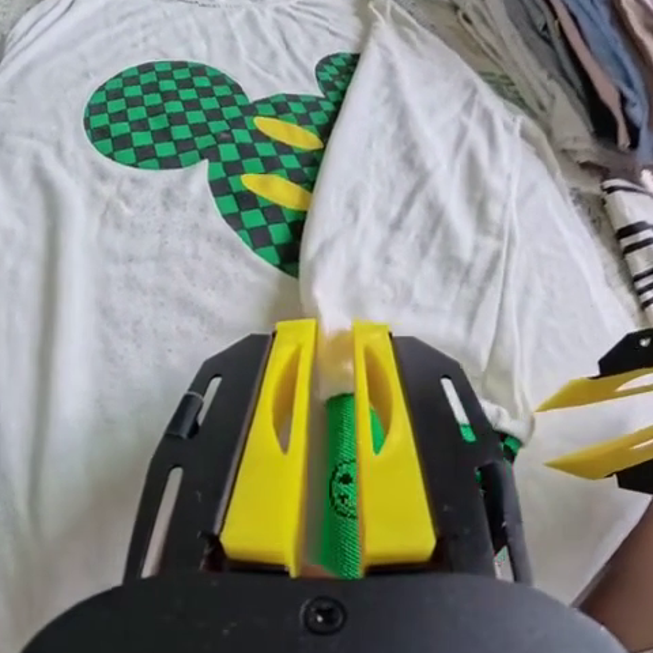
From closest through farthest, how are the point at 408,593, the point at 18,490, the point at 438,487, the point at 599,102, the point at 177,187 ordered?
the point at 408,593 → the point at 438,487 → the point at 18,490 → the point at 177,187 → the point at 599,102

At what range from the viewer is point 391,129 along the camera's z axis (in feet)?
1.118

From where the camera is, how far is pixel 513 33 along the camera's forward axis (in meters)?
0.522

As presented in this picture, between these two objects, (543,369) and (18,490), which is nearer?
(18,490)

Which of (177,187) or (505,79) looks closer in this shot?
(177,187)

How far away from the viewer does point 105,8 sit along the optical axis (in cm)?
30.6

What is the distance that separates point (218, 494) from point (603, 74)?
0.758 meters

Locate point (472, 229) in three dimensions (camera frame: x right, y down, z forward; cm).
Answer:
(13.0, -8.6, 31.8)

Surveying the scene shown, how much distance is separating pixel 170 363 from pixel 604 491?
395 mm

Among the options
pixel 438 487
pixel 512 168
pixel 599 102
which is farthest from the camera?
pixel 599 102

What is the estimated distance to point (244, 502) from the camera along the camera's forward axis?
0.069 metres

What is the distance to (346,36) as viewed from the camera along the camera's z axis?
39.7 cm

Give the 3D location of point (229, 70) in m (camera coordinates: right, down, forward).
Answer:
(-0.096, -0.250, 0.316)

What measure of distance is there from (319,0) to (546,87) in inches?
15.64

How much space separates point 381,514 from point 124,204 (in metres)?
0.259

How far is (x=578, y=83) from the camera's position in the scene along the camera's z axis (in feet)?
1.575

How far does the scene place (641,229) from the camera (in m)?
0.446

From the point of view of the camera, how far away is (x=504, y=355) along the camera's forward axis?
0.275 metres

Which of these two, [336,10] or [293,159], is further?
[336,10]

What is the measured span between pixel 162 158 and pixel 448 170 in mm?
260

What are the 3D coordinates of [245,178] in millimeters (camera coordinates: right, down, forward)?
(-62, -113, 276)

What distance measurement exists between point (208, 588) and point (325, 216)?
253 millimetres

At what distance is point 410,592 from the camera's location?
0.049 metres
